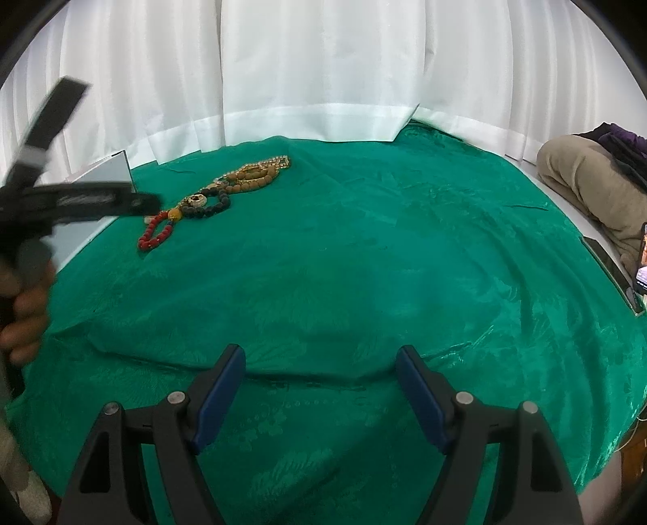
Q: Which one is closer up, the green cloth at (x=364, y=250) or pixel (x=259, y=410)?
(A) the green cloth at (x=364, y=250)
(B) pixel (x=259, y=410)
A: (B) pixel (x=259, y=410)
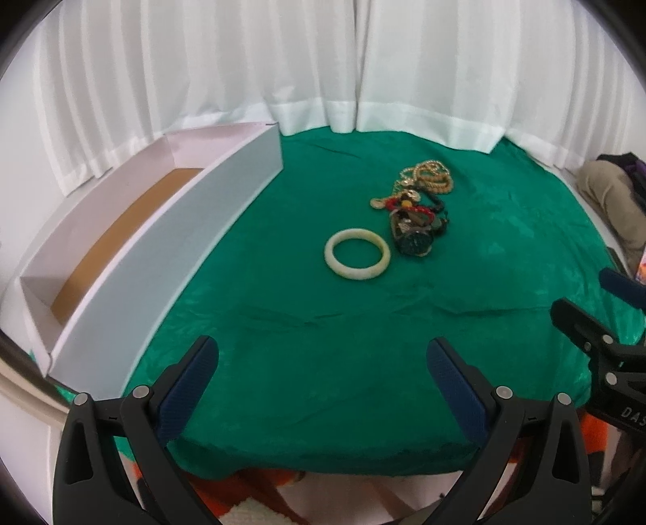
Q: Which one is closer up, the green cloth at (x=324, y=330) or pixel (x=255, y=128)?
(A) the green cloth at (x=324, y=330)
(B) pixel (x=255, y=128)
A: (A) the green cloth at (x=324, y=330)
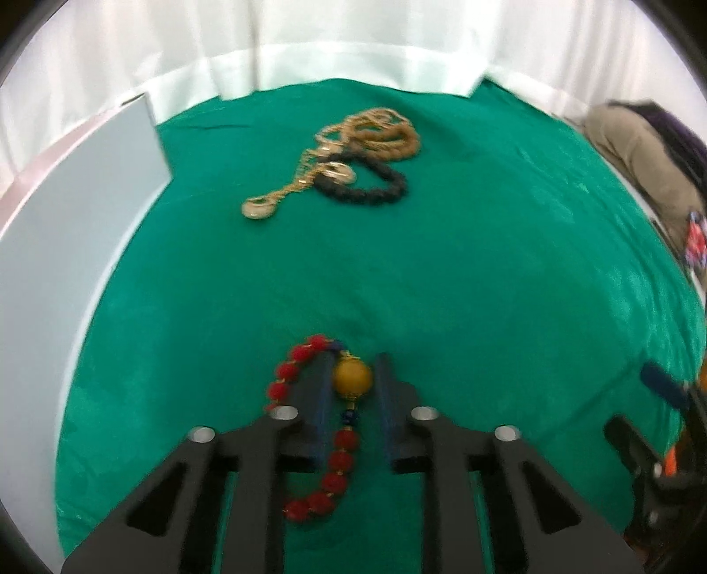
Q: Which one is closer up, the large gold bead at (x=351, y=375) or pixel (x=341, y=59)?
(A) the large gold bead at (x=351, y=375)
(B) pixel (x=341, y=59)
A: (A) the large gold bead at (x=351, y=375)
